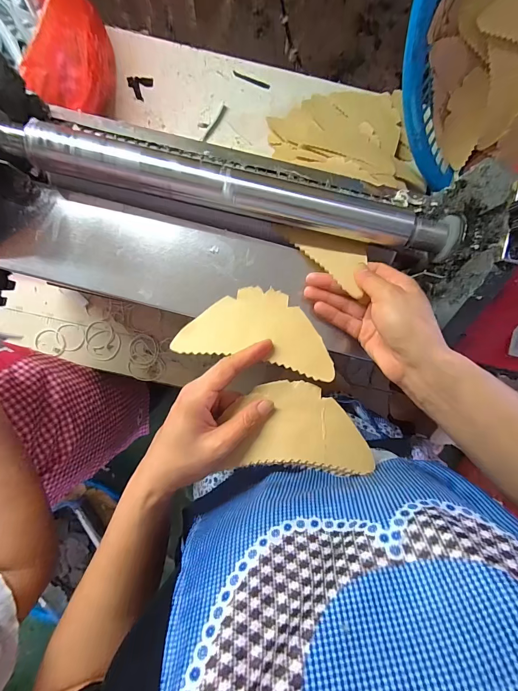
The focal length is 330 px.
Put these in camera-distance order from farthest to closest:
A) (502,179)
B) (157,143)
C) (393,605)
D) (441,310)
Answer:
(157,143), (441,310), (502,179), (393,605)

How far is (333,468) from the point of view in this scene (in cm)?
29.5

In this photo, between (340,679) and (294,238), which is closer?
(340,679)

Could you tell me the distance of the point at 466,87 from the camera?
428mm

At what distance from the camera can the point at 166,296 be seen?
1.158 feet

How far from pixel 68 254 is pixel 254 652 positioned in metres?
0.37

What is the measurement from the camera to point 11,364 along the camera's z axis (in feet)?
1.40

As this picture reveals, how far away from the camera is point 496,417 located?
0.25 metres

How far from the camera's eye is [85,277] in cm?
34.6

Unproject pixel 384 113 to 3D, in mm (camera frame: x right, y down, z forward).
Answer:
(199, -370, 521)

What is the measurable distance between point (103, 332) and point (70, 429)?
6.53 inches

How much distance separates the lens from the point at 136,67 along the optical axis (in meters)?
0.52

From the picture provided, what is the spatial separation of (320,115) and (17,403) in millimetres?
593

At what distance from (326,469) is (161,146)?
0.40m

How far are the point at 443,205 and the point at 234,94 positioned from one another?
0.37 metres

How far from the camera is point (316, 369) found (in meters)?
0.30

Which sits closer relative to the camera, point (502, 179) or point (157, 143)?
point (502, 179)

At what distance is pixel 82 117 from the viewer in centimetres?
38.8

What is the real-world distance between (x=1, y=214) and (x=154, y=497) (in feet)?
1.07

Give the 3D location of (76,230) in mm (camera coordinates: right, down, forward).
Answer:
(-193, -122, 346)

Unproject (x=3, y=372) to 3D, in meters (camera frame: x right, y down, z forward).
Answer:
(-0.313, 0.034, 0.401)

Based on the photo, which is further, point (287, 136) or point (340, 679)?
point (287, 136)

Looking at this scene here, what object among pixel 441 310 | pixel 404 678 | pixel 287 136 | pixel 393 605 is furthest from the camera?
pixel 287 136
